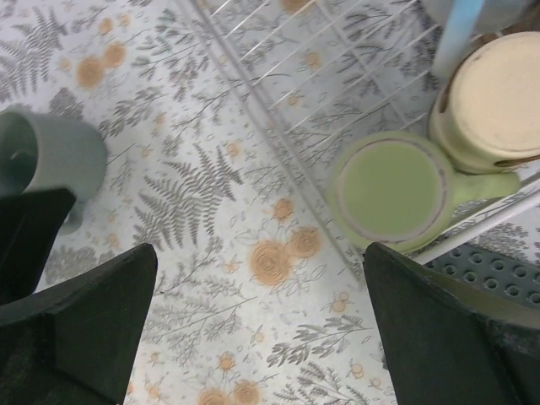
The spot at pixel (228, 269) is at a depth of 38 cm.
The spot at pixel (248, 49) is at a depth of 37 cm.
The spot at pixel (239, 64) is at a depth of 37 cm.
The spot at pixel (40, 36) is at a depth of 46 cm.
